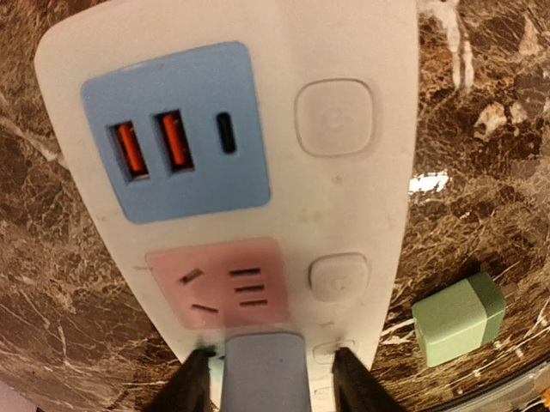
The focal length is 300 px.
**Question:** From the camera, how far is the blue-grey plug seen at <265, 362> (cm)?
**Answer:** 7.8 cm

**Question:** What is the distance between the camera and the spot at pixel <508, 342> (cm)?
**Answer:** 18.6 cm

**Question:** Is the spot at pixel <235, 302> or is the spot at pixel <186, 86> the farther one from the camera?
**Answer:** the spot at pixel <235, 302>

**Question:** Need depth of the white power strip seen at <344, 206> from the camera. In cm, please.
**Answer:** 6.3 cm

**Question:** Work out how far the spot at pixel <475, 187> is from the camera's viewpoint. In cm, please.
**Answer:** 9.7 cm

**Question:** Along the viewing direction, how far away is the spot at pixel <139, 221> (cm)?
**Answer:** 6.3 cm

